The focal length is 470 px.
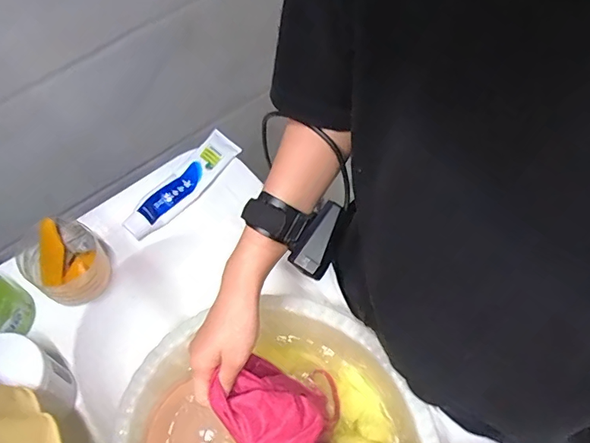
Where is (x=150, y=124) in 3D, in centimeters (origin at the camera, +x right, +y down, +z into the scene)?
(-30.2, -20.0, 101.3)

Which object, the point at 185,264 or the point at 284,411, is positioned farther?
the point at 185,264

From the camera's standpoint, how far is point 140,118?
0.98 meters

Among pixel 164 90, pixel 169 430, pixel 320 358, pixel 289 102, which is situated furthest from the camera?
pixel 164 90

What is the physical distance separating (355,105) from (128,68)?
0.69m

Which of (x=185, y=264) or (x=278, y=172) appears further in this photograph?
(x=185, y=264)

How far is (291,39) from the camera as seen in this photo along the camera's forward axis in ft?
1.24

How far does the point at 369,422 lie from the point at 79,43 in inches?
29.29

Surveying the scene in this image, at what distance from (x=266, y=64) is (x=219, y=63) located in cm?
13.5

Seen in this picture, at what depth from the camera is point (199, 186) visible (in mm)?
692

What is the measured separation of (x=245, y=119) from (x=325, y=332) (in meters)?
0.72

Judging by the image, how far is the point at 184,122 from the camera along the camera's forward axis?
107.8 centimetres

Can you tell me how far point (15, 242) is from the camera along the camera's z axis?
0.97 metres

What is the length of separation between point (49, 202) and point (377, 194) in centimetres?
84.4

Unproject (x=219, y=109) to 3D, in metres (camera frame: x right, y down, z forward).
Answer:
(-0.175, -0.258, 1.123)

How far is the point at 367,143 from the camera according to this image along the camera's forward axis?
325mm

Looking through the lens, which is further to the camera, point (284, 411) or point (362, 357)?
point (362, 357)

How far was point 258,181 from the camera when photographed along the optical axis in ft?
2.41

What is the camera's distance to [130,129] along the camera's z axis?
98.1cm

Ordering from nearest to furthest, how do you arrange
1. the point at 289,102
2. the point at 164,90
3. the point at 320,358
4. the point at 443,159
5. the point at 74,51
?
1. the point at 443,159
2. the point at 289,102
3. the point at 320,358
4. the point at 74,51
5. the point at 164,90

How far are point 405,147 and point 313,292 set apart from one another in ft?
1.12

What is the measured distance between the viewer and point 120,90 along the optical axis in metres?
0.91

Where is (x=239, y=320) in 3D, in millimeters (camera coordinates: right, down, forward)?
(-51, 92, 426)
